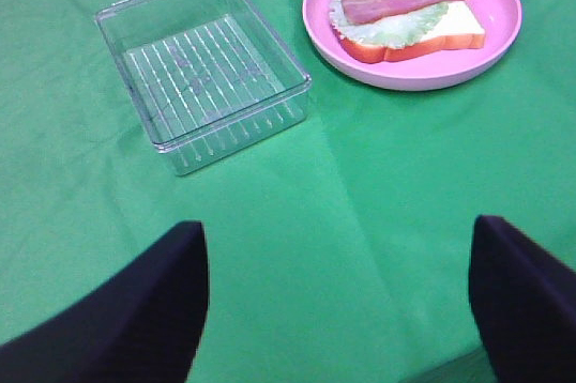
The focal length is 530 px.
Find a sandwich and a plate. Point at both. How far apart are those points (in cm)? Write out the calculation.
Sandwich: pixel (389, 16), depth: about 50.8 cm
Plate: pixel (494, 1), depth: about 53.5 cm
Gap in the image plane: about 11.0 cm
Depth gap = 53.5 - 50.8 = 2.7 cm
Distance = sqrt(gap in the image plane^2 + depth gap^2) = sqrt(11.0^2 + 2.7^2) = 11.3 cm
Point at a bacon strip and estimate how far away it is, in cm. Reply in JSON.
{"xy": [365, 6], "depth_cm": 51.4}
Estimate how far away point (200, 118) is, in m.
0.47
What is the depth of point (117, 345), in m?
0.07
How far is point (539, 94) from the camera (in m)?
0.47
